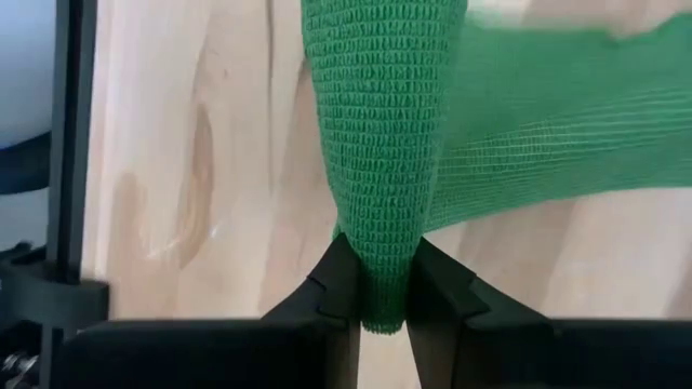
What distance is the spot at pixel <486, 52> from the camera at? About 0.137 metres from the camera.
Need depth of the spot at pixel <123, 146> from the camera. 0.176 metres.
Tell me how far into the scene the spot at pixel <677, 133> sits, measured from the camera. The camera is 0.136 metres from the spot at pixel <677, 133>.
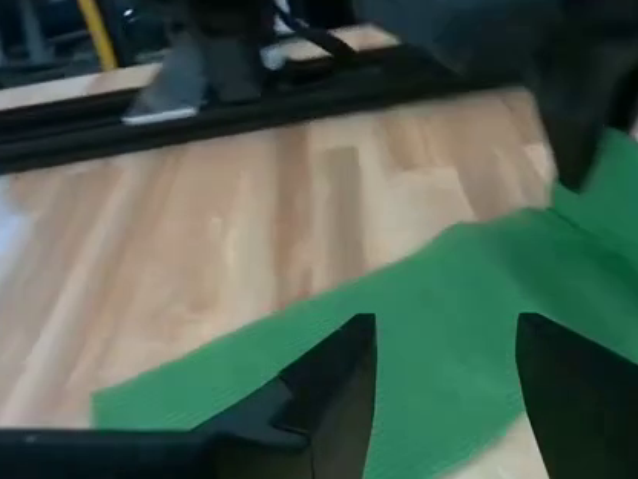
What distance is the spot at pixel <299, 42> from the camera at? About 0.434 metres from the camera.
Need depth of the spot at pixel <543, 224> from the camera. 0.238 metres.
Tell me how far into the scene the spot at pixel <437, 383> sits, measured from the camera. The camera is 0.187 metres from the spot at pixel <437, 383>.
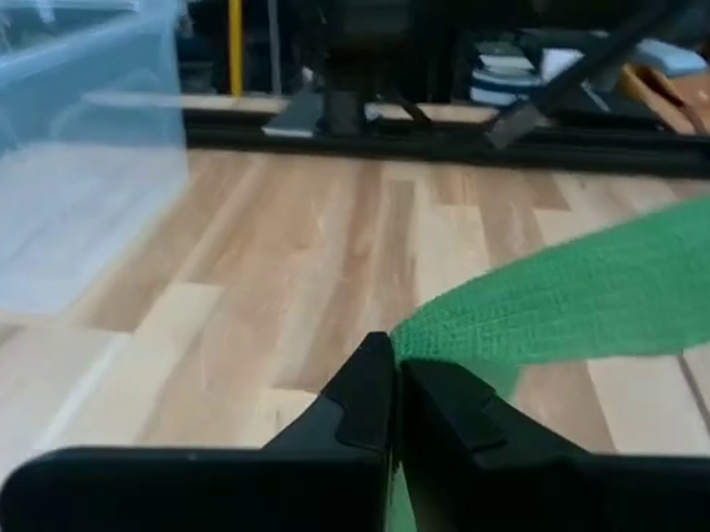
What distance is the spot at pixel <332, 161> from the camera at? About 0.494 metres from the camera.
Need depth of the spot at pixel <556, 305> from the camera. 0.101 metres.
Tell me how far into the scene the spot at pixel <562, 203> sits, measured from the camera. The camera is 0.433 metres from the spot at pixel <562, 203>.
